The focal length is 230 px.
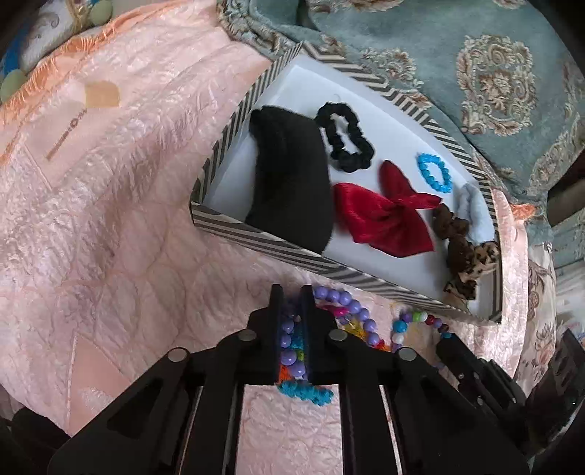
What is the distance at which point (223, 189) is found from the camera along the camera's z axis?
0.447 ft

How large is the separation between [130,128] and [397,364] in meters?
0.18

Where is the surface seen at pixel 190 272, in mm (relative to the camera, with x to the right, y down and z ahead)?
(-55, 18, 116)

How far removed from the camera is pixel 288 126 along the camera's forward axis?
14.1cm

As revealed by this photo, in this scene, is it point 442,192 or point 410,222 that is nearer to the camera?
point 410,222

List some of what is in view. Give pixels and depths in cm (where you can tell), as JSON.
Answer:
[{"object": "red bow", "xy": [380, 215], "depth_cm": 15.3}, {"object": "purple bead bracelet", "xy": [288, 358]}, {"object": "blue bead bracelet", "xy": [433, 173]}, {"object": "pink quilt", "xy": [110, 219], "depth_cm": 9.7}, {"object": "teal patterned blanket", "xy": [475, 73]}, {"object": "black scrunchie", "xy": [344, 137]}]

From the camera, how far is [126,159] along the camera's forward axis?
0.329 ft

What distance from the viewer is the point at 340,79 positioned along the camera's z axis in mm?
209

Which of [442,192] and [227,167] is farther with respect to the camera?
[442,192]

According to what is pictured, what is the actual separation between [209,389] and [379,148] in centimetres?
23.2

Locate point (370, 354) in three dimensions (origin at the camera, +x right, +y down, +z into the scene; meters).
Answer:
(0.028, 0.040, 0.067)

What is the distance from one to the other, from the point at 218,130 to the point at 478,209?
288 millimetres

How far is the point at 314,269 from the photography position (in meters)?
0.13

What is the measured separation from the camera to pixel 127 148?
0.10 m

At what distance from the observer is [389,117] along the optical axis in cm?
23.0

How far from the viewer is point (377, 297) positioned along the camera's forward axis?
0.15m

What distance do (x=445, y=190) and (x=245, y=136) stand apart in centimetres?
23.4

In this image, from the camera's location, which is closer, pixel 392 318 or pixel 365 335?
pixel 365 335
